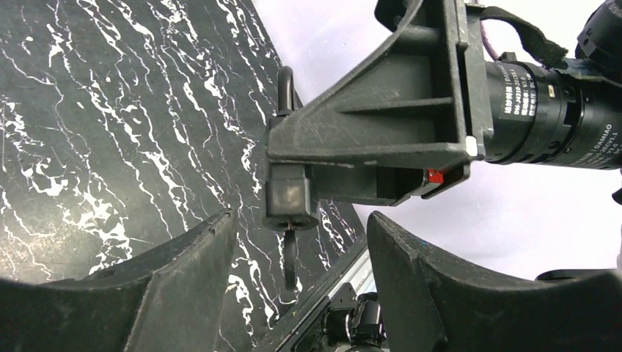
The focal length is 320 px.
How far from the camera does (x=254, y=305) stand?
0.496 m

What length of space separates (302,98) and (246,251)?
0.427 meters

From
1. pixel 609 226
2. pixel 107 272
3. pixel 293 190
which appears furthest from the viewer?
pixel 609 226

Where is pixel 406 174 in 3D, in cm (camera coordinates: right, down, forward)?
(6.0, -0.3, 18.6)

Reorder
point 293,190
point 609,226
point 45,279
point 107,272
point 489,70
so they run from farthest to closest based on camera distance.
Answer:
point 609,226, point 45,279, point 489,70, point 293,190, point 107,272

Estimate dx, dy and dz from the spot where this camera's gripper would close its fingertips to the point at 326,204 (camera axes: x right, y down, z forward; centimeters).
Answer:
(4.9, 3.8, 55.6)

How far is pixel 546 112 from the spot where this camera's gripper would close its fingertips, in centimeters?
13.6

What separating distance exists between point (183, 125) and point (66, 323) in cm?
49.7

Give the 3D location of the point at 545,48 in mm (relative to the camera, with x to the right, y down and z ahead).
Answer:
(125, -68, 163)

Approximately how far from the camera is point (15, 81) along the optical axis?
0.366m

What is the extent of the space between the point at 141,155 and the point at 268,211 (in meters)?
0.379

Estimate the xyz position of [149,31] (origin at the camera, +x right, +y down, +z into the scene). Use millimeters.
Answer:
(-258, -245, 520)

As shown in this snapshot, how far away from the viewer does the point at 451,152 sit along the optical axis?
12.5 cm

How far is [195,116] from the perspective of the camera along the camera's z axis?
53.0 cm

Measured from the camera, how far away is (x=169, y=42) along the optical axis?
0.542 m

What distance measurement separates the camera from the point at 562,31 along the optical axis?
485mm

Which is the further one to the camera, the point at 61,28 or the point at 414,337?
the point at 61,28

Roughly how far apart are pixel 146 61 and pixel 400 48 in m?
0.474

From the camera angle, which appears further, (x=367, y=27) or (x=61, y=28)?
(x=367, y=27)

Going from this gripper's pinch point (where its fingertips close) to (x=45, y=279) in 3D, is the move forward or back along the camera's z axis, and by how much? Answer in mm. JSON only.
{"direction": "forward", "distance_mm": 179}

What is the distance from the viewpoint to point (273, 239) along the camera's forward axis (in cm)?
56.6

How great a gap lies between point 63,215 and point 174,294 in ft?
1.209

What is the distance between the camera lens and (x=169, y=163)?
470mm

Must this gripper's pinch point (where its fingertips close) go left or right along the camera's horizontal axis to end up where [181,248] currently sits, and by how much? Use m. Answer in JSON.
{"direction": "left", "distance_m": 0.035}

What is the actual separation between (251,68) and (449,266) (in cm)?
66.3

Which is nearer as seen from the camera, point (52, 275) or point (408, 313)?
point (408, 313)

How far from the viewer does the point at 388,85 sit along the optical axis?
14.6cm
